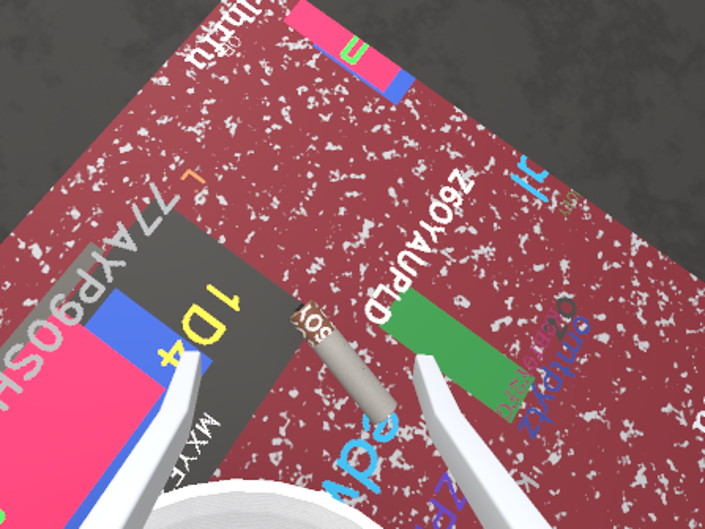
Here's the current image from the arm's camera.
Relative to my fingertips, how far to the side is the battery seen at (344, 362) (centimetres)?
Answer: right 1.2 centimetres
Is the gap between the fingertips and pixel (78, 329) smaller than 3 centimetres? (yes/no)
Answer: no
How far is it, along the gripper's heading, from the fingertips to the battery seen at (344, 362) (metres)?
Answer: 0.012 metres
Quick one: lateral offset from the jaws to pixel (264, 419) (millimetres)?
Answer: left 14 millimetres
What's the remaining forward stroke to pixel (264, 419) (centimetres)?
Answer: 0.7 centimetres
